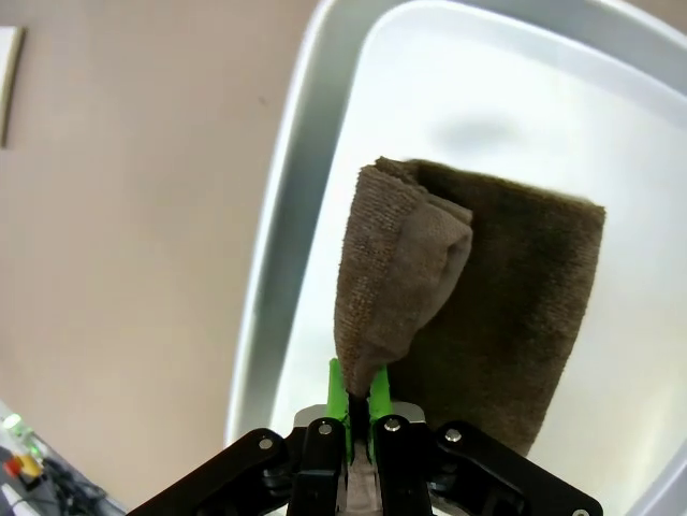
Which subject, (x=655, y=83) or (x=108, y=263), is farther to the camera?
(x=108, y=263)

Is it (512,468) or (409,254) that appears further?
(409,254)

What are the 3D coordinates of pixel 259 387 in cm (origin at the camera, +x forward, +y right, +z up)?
(18.9, -4.3, -6.1)

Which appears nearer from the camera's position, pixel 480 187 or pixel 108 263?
pixel 480 187

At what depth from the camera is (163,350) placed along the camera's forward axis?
223 millimetres

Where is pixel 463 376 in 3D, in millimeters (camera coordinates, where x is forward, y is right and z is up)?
(146, 47, -44)

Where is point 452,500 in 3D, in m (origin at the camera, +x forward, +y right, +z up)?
(0.090, 0.029, -0.063)

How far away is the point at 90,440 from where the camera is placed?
283 millimetres

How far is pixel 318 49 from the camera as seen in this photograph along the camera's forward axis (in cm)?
13.5

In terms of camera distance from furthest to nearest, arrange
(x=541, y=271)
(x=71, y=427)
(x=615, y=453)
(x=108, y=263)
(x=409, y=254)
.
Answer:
(x=71, y=427)
(x=108, y=263)
(x=615, y=453)
(x=541, y=271)
(x=409, y=254)

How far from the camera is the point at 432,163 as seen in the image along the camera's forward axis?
0.15 metres

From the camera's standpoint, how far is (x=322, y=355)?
18.9 centimetres

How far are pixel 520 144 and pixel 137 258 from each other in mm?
210

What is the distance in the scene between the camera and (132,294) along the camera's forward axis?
219 mm

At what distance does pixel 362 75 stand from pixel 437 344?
0.374 ft

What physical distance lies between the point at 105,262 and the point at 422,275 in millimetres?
206

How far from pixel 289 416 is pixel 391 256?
0.438ft

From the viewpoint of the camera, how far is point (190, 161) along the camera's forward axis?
18.7 cm

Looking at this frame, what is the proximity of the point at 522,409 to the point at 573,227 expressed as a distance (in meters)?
0.08

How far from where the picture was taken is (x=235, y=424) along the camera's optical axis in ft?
0.61

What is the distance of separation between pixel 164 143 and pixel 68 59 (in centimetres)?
12.2

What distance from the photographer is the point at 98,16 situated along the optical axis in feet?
0.60

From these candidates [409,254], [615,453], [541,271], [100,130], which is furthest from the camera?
[100,130]
